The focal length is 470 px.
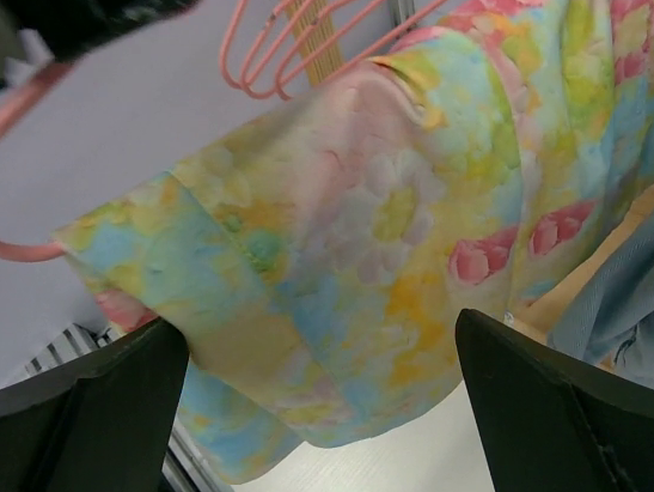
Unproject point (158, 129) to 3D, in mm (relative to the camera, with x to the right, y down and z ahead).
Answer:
(-220, -151, 614)

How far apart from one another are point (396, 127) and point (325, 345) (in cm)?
7.4

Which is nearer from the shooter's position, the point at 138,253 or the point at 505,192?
the point at 138,253

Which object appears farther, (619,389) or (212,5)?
(212,5)

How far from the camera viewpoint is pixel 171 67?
58.1 cm

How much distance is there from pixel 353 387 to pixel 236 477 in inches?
2.23

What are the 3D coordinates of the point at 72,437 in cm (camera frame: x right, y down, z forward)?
(-4.4, 3.3, 8.0)

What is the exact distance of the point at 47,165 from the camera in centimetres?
53.8

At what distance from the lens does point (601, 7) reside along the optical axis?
7.04 inches

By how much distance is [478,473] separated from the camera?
0.457 m

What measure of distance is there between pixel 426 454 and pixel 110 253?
0.448 metres

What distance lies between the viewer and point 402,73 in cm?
14.9

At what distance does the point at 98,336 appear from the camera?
687 millimetres

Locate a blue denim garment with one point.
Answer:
(646, 292)

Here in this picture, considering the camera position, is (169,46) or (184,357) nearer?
(184,357)

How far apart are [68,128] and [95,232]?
49.7 cm

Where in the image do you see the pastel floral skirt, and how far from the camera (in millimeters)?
(395, 232), 155 millimeters

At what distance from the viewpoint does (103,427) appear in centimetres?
9.1

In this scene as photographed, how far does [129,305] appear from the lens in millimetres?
127
